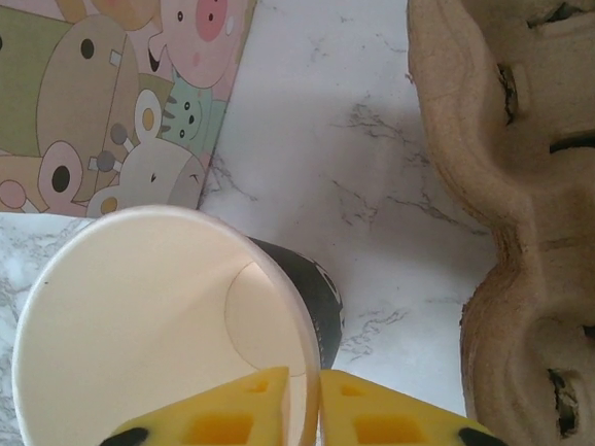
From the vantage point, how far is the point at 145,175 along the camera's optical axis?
17.5 centimetres

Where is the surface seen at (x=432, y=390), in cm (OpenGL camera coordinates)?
(6.2, -7.8, -18.4)

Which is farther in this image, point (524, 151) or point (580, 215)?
point (524, 151)

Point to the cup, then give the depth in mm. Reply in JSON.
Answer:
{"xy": [169, 332], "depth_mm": 159}

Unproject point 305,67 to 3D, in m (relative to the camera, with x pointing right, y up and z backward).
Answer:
(0.004, 0.079, -0.209)

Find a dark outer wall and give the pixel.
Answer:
[308, 290]

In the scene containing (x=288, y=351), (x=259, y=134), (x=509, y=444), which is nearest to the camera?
(x=509, y=444)

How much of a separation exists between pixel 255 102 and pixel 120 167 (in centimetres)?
8.4

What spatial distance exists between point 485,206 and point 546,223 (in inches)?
0.61

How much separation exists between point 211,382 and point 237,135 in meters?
0.124

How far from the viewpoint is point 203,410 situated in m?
0.070

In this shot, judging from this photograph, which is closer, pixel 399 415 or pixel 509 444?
pixel 399 415

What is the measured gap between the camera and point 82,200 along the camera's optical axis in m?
0.146

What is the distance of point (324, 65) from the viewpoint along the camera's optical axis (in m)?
0.206

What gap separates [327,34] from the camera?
20.6cm

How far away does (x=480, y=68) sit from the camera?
110mm

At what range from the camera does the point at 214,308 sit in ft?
0.598

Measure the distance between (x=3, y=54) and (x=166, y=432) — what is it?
4.22 inches

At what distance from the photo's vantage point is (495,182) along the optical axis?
0.348 ft
